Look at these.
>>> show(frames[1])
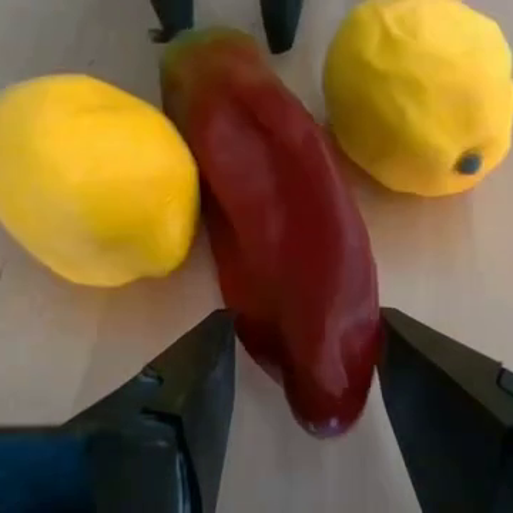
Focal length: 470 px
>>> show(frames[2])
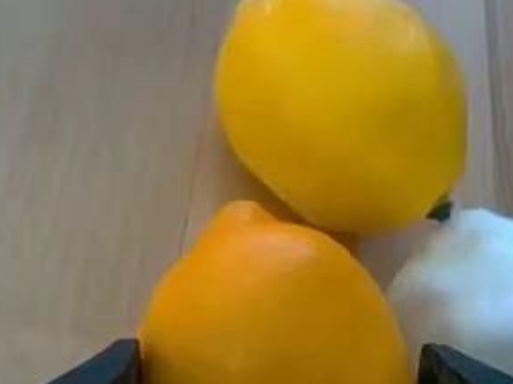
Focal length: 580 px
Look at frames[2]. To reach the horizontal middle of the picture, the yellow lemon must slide left.
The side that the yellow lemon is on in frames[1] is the left.
